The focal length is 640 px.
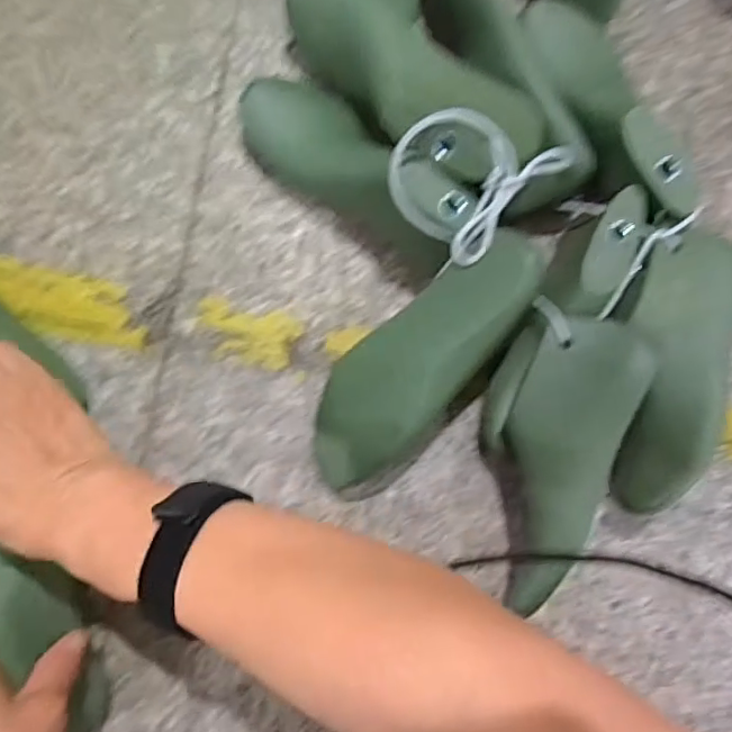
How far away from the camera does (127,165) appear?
475mm

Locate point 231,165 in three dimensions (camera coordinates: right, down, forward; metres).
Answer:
(-0.097, -0.144, 0.478)

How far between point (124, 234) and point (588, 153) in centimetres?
32.7

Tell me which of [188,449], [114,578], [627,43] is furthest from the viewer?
[627,43]

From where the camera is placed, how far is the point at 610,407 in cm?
38.6

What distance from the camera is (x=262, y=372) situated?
460 millimetres

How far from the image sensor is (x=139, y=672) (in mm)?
426

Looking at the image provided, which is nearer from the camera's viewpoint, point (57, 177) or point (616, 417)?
point (616, 417)

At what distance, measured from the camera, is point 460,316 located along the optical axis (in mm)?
391

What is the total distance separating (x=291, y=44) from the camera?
49.4cm

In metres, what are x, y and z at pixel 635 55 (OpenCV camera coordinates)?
(0.219, -0.251, 0.519)

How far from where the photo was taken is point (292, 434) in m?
0.453

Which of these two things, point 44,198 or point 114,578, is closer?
point 114,578

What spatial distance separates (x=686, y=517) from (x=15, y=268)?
51.2 cm

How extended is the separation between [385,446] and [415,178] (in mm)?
171

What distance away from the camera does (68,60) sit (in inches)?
18.91

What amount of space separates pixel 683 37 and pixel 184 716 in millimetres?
643

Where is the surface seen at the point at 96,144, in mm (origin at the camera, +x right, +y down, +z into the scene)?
(-189, -155, 474)

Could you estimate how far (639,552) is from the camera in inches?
18.23

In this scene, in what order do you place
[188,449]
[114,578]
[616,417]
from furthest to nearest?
[188,449], [616,417], [114,578]

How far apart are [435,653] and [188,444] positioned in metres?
0.288

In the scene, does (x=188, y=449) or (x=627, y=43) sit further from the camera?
(x=627, y=43)
